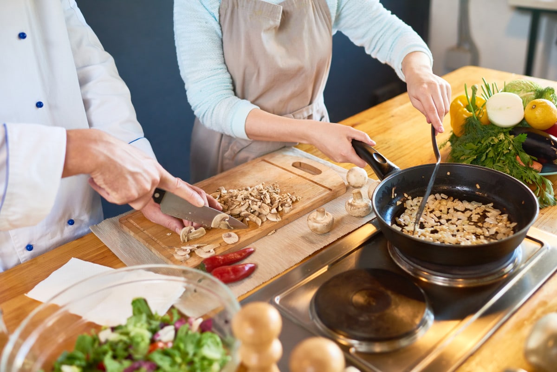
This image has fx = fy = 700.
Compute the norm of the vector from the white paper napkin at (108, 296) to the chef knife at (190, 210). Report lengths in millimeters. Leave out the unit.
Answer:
248
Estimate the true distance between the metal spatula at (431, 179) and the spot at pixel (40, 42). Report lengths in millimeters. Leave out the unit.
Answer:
708
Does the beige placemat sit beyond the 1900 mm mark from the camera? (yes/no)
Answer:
no
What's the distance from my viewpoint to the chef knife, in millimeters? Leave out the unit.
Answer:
1171
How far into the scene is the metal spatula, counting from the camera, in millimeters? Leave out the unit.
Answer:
1124
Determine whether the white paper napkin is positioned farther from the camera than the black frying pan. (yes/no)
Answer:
no
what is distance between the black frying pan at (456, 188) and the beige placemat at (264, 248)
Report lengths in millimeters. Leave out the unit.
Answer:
331
